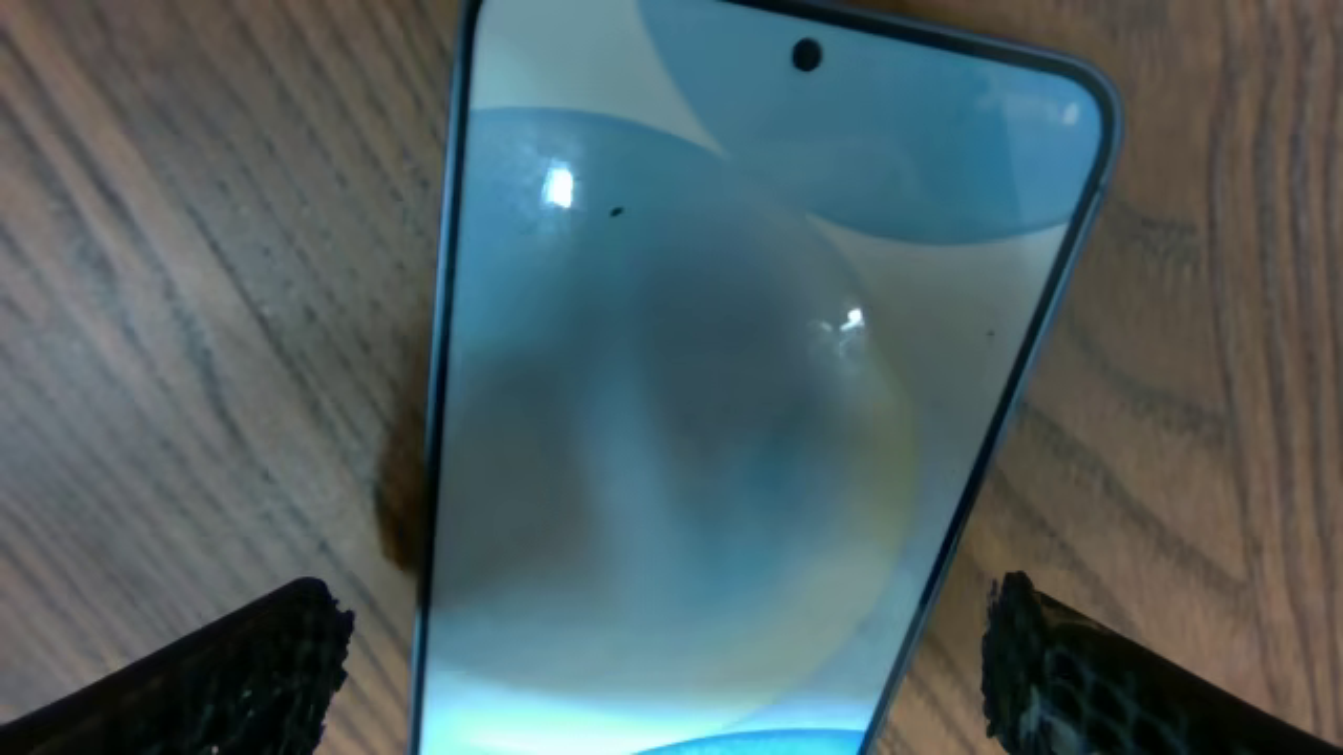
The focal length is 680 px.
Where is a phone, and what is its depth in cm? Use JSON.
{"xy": [771, 198], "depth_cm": 8.1}
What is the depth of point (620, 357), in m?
0.087
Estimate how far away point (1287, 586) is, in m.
0.115
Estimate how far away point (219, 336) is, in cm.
9.4
